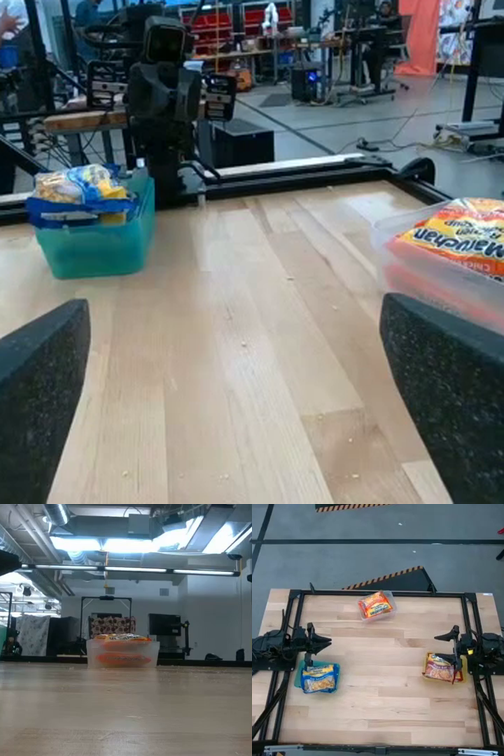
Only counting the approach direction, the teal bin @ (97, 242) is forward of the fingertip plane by 41 centimetres.
